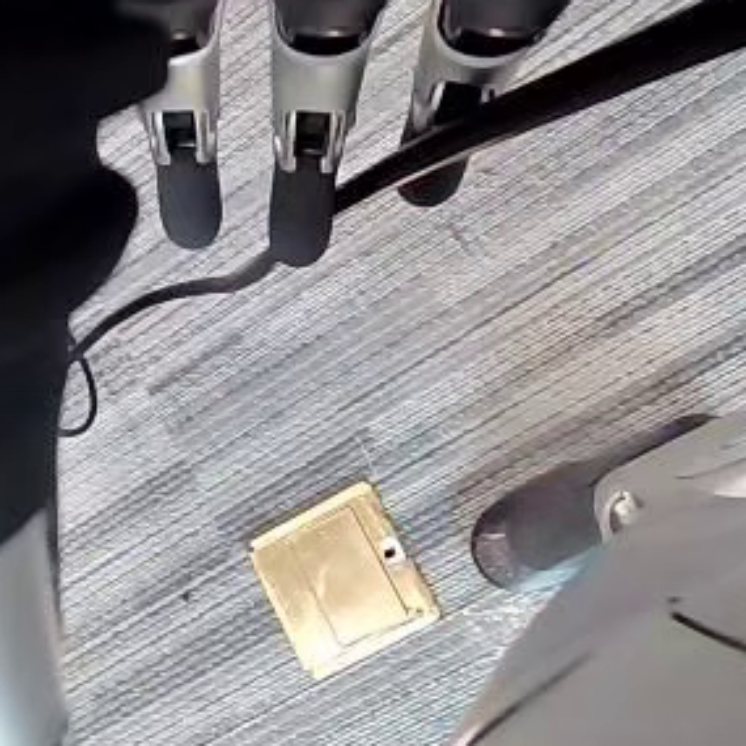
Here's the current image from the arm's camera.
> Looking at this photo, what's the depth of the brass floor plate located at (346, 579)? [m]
0.58 m
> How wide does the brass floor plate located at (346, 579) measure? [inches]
4 in
